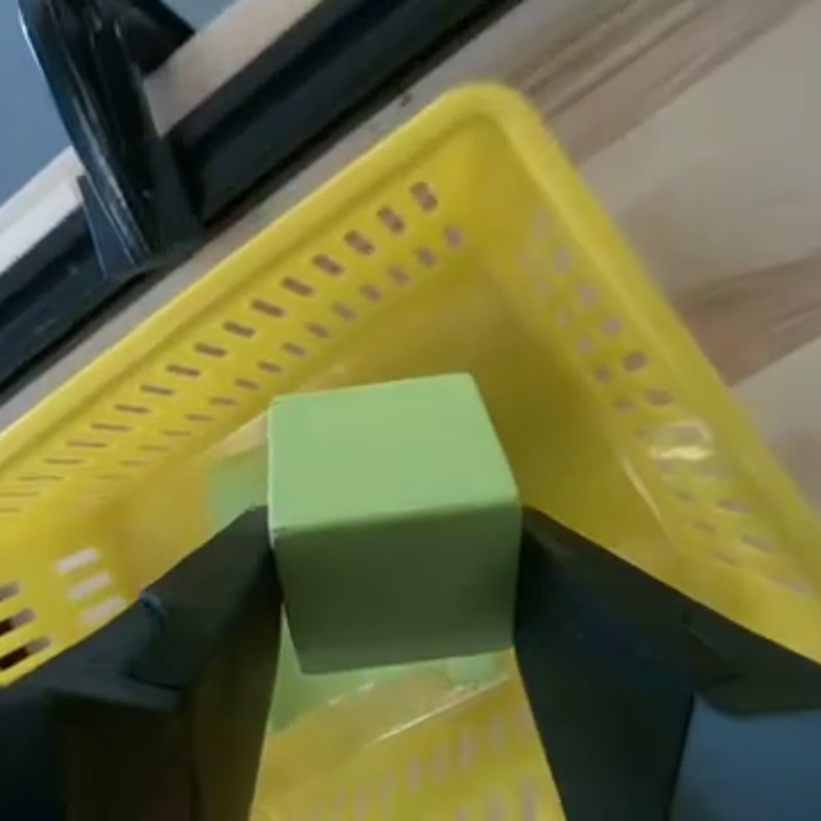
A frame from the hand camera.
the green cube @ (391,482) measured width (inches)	1.2
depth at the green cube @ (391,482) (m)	0.094
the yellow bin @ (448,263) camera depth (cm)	16.1
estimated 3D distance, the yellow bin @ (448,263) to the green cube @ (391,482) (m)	0.081
